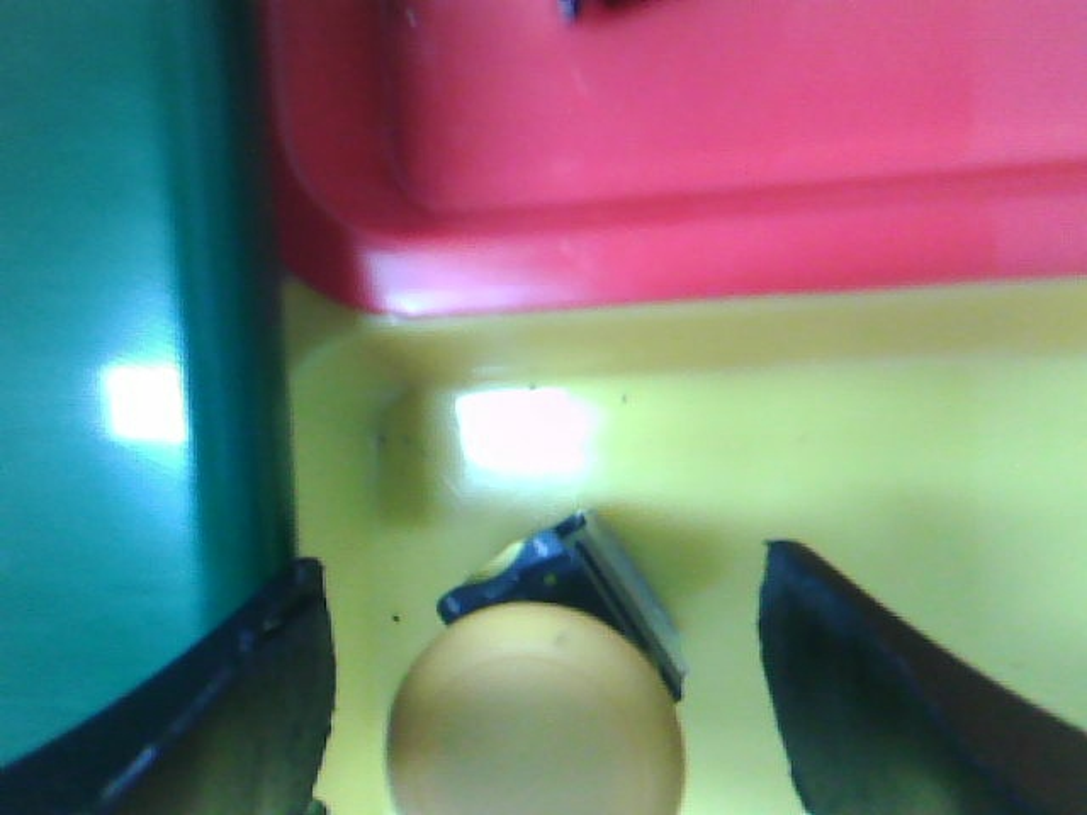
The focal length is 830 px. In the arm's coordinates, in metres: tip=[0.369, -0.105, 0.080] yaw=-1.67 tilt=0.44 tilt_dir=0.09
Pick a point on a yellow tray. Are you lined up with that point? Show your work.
Yellow tray: at (885, 457)
Where the gripper would land: (558, 617)
Error right in the image: about 0.063 m
Error up in the image: about 0.019 m
Image right, in the arm's axes = (cos(yaw), sin(yaw)) = (cos(-1.67), sin(-1.67)) = (-0.099, -0.995)
Image up, in the arm's axes = (-sin(yaw), cos(yaw)) = (0.995, -0.099)
Move = error right * image right + error up * image up = 0.063 * (-0.099, -0.995) + 0.019 * (0.995, -0.099) = (0.013, -0.065) m
New position = tip + move = (0.369, -0.105) + (0.013, -0.065) = (0.382, -0.170) m
Distance to move = sqrt(0.013^2 + (-0.065)^2) = 0.066 m
Lined up (within 0.02 m)? 0.066 >= 0.02, so no
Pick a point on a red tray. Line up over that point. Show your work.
Red tray: at (712, 153)
Where the gripper would land: (558, 617)
Error right in the image: about 0.030 m
Error up in the image: about 0.084 m
Image right, in the arm's axes = (cos(yaw), sin(yaw)) = (cos(-1.67), sin(-1.67)) = (-0.099, -0.995)
Image up, in the arm's axes = (-sin(yaw), cos(yaw)) = (0.995, -0.099)
Move = error right * image right + error up * image up = 0.030 * (-0.099, -0.995) + 0.084 * (0.995, -0.099) = (0.081, -0.038) m
New position = tip + move = (0.369, -0.105) + (0.081, -0.038) = (0.450, -0.143) m
Distance to move = sqrt(0.081^2 + (-0.038)^2) = 0.089 m
Lined up before moving (within 0.02 m)? 0.089 >= 0.02, so no
